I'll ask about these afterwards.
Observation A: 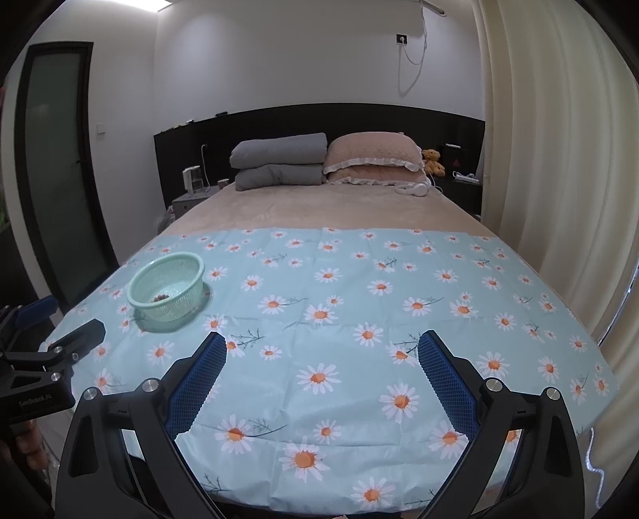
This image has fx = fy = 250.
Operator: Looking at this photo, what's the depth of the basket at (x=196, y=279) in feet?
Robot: 1.5 feet.
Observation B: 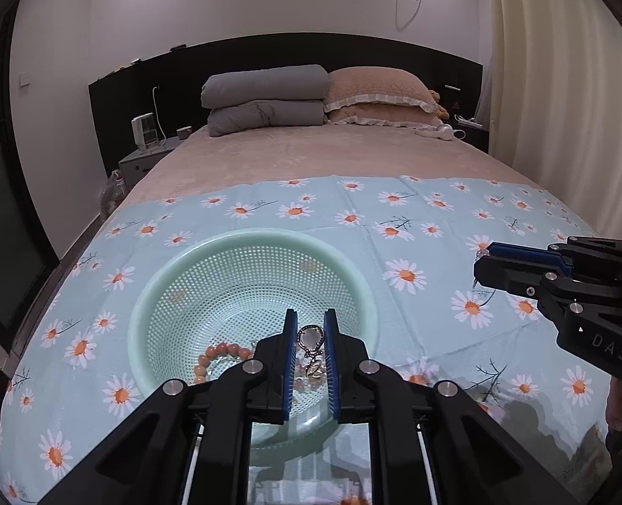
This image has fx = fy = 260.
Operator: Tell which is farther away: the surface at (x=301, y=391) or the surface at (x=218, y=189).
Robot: The surface at (x=218, y=189).
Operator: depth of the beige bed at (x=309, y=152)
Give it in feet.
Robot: 2.6 feet.
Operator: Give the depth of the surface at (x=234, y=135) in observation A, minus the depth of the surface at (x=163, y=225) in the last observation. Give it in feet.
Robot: 4.4 feet.
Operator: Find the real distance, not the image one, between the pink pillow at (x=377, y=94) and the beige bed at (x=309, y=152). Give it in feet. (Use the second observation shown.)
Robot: 2.4 feet.
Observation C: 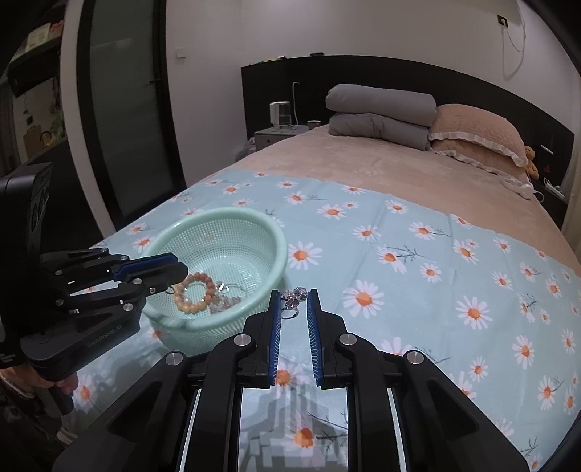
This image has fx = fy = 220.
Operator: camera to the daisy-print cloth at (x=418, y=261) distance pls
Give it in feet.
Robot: 1.1 feet.
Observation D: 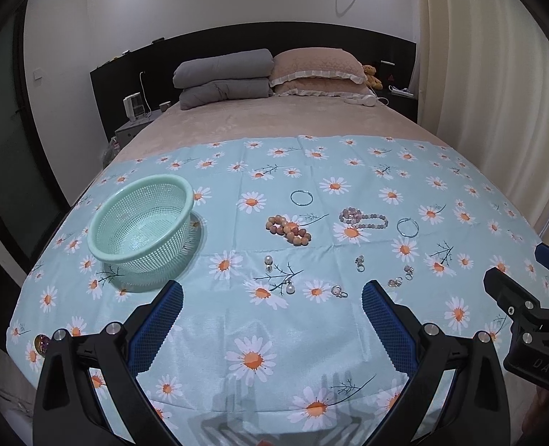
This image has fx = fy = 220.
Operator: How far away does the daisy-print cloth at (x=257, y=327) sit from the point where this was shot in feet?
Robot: 0.8 feet.
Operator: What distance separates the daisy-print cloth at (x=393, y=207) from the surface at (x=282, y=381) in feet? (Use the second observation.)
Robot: 1.5 feet.
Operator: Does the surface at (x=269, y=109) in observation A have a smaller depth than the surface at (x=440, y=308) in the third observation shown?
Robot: No.
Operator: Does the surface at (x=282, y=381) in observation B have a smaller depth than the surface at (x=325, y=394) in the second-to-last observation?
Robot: Yes.
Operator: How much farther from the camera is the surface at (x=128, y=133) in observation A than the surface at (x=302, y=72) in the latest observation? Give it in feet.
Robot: 0.8 feet.
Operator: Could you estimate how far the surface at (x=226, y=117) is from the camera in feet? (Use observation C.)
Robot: 6.0 feet.
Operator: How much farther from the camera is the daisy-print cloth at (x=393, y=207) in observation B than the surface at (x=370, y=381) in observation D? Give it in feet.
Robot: 0.9 feet.
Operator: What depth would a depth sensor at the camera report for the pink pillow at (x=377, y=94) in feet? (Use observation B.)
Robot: 3.8 feet.
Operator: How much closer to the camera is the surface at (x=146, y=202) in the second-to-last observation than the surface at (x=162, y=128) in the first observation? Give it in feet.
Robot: 1.1 feet.
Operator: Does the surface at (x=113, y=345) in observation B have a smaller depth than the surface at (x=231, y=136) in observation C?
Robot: Yes.
